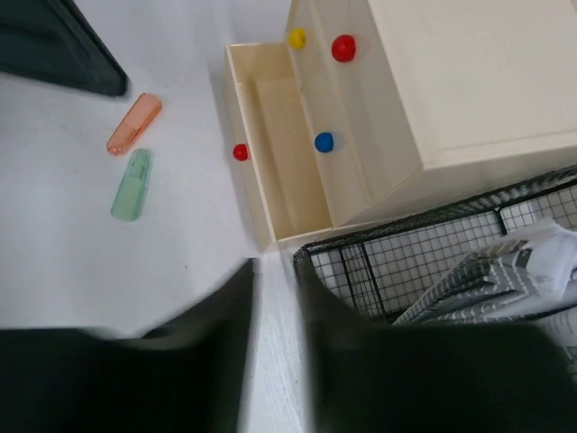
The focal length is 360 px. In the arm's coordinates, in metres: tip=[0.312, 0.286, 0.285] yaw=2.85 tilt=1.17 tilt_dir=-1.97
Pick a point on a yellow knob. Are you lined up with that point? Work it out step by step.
Yellow knob: at (297, 40)
Spot straight below the gripper: (230, 302)
Gap right in the image ≈ 0.047 m
Gap up in the image ≈ 0.241 m
Image right, in the arm's axes = (cos(yaw), sin(yaw)) = (cos(2.85), sin(2.85)) = (-0.958, 0.287)
Image up, in the arm's axes = (-sin(yaw), cos(yaw)) = (-0.287, -0.958)
Move = gap right × image right + gap up × image up = 0.047 × (-0.958, 0.287) + 0.241 × (-0.287, -0.958) = (-0.114, -0.217) m
Target = tip + move = (0.312, 0.286) + (-0.114, -0.217) = (0.198, 0.069) m
Distance to move = √((-0.114)² + (-0.217)²) = 0.245 m
Lined up (within 0.02 m)? 0.245 ≥ 0.02, so no
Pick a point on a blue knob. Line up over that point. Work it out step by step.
Blue knob: at (323, 142)
Spot straight below the gripper: (230, 302)
Gap right in the image ≈ 0.069 m
Gap up in the image ≈ 0.133 m
Image right, in the arm's axes = (cos(yaw), sin(yaw)) = (cos(2.85), sin(2.85)) = (-0.958, 0.287)
Image up, in the arm's axes = (-sin(yaw), cos(yaw)) = (-0.287, -0.958)
Move = gap right × image right + gap up × image up = 0.069 × (-0.958, 0.287) + 0.133 × (-0.287, -0.958) = (-0.104, -0.108) m
Target = tip + move = (0.312, 0.286) + (-0.104, -0.108) = (0.208, 0.178) m
Distance to move = √((-0.104)² + (-0.108)²) = 0.150 m
Lined up already (within 0.02 m)? 0.150 ≥ 0.02, so no
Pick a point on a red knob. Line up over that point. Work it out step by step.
Red knob: at (343, 45)
Spot straight below the gripper: (230, 302)
Gap right in the image ≈ 0.057 m
Gap up in the image ≈ 0.164 m
Image right, in the arm's axes = (cos(yaw), sin(yaw)) = (cos(2.85), sin(2.85)) = (-0.958, 0.287)
Image up, in the arm's axes = (-sin(yaw), cos(yaw)) = (-0.287, -0.958)
Move = gap right × image right + gap up × image up = 0.057 × (-0.958, 0.287) + 0.164 × (-0.287, -0.958) = (-0.102, -0.141) m
Target = tip + move = (0.312, 0.286) + (-0.102, -0.141) = (0.210, 0.145) m
Distance to move = √((-0.102)² + (-0.141)²) = 0.174 m
Lined up already (within 0.02 m)? 0.174 ≥ 0.02, so no
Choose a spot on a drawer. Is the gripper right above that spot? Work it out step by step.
Drawer: at (289, 207)
Spot straight below the gripper: (230, 302)
Gap right in the image ≈ 0.067 m
Gap up in the image ≈ 0.111 m
Image right, in the arm's axes = (cos(yaw), sin(yaw)) = (cos(2.85), sin(2.85)) = (-0.958, 0.287)
Image up, in the arm's axes = (-sin(yaw), cos(yaw)) = (-0.287, -0.958)
Move = gap right × image right + gap up × image up = 0.067 × (-0.958, 0.287) + 0.111 × (-0.287, -0.958) = (-0.096, -0.087) m
Target = tip + move = (0.312, 0.286) + (-0.096, -0.087) = (0.216, 0.199) m
Distance to move = √((-0.096)² + (-0.087)²) = 0.130 m
Lined up (within 0.02 m)? 0.130 ≥ 0.02, so no
